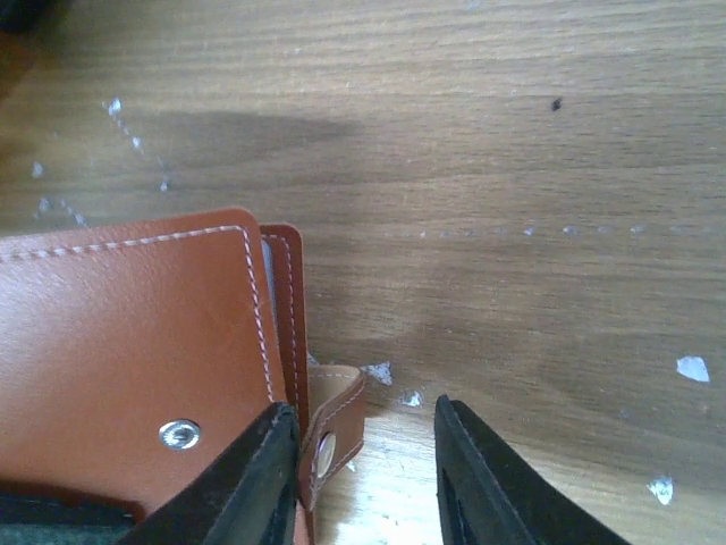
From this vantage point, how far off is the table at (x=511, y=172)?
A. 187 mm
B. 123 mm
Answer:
B
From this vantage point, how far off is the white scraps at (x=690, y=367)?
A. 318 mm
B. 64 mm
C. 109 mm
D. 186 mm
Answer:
C
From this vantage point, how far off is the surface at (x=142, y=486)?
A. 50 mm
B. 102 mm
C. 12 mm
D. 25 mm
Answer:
B
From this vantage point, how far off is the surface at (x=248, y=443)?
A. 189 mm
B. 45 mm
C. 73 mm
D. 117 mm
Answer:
C
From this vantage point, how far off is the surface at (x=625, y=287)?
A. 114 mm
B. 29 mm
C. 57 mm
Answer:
A
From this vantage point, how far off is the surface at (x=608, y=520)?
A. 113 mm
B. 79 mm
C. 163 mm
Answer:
A
